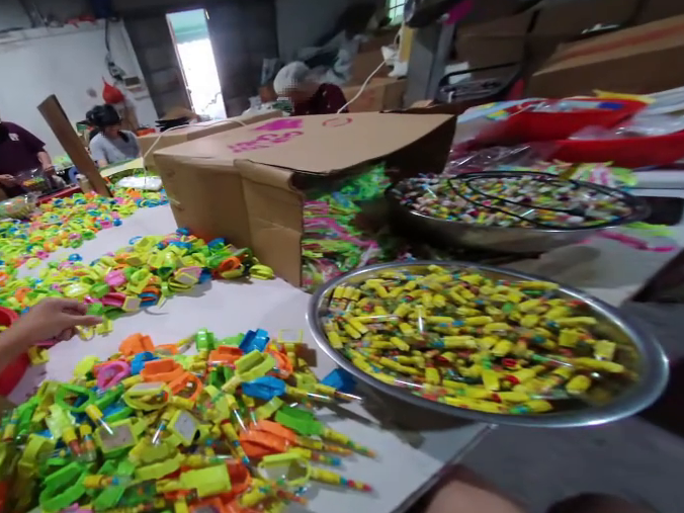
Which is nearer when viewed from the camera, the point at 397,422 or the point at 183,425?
the point at 183,425

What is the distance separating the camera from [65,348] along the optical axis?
1.586 ft

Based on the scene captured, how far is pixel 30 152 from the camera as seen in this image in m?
1.449

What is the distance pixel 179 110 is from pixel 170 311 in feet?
15.428

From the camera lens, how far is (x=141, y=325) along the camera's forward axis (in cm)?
57.7

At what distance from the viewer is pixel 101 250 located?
0.888 meters

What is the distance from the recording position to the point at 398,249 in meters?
0.797

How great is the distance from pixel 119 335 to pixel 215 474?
1.338 feet

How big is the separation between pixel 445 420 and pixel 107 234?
46.40 inches

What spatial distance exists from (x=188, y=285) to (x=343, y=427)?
460mm

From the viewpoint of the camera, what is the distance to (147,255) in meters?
0.679

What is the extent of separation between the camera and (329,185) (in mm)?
903

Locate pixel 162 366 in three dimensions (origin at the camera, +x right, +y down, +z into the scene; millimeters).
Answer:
(-224, 201, 369)

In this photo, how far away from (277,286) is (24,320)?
50.7 centimetres

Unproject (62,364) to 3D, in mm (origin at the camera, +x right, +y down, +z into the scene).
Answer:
(-507, 282, 445)

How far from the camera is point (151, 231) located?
108.1 centimetres

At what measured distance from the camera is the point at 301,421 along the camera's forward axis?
39.5 centimetres

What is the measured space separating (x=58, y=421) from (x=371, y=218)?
80.7cm

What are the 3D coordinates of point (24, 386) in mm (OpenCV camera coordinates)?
(-541, 320, 383)
